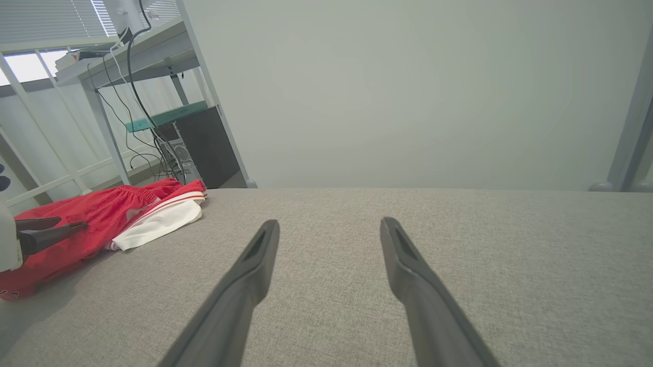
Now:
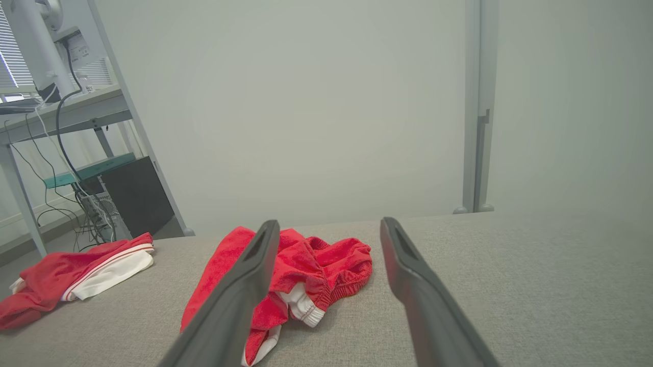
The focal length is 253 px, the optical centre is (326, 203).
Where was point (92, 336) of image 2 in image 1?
[119, 301]
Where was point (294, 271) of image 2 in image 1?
hidden
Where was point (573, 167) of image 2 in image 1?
out of view
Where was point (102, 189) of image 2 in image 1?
[177, 136]
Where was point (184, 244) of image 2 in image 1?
[239, 197]
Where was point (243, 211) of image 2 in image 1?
[306, 165]
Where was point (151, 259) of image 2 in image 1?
[199, 210]
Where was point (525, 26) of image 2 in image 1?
out of view
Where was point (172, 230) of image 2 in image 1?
[237, 180]
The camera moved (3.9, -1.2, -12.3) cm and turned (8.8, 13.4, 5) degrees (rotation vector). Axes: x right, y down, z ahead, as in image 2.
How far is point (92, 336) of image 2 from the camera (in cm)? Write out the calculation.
Match in image 1: (119, 301)
Lens distortion: too large to triangulate
Depth by eye: about 30.2 cm
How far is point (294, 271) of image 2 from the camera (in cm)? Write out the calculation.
Match in image 1: hidden, so can't triangulate
Depth by eye: about 22.5 cm
